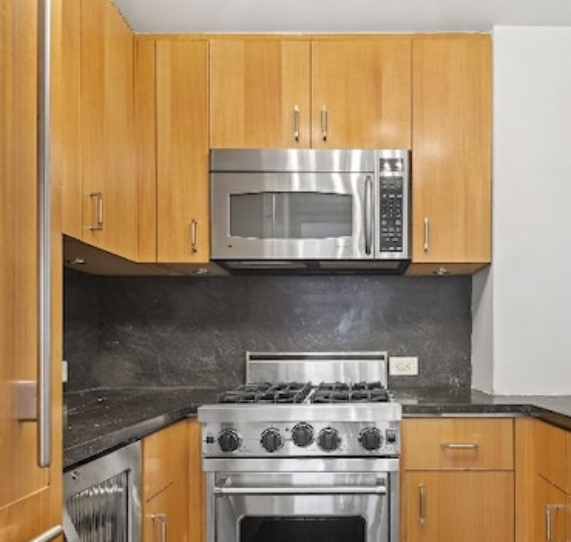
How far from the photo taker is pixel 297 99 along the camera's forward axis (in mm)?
2686

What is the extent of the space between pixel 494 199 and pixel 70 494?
1.91m

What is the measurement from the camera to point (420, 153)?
8.61 feet

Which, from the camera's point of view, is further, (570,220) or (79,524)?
(570,220)

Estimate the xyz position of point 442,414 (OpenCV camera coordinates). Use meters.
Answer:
(0.54, 0.49, 2.19)

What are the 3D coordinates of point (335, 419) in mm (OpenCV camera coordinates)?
(171, 505, 2202)

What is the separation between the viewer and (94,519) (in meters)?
1.48

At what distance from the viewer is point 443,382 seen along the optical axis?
285 centimetres

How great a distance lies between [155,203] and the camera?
8.88 ft

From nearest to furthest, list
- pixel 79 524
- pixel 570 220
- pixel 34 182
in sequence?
pixel 34 182, pixel 79 524, pixel 570 220

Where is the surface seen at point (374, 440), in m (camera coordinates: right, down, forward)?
(0.30, 0.57, 2.16)

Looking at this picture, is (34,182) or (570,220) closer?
(34,182)

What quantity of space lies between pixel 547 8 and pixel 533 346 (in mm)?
1257

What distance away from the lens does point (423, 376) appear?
2855mm

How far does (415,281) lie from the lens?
114 inches

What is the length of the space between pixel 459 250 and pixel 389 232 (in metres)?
0.29

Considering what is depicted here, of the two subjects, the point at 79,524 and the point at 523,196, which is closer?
the point at 79,524

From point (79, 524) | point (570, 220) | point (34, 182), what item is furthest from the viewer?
point (570, 220)

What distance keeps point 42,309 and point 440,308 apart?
7.09 ft

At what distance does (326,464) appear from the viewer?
219cm

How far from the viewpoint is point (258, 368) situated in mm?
2893

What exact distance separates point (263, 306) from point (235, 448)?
0.86 m

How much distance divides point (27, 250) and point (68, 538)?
0.47 m
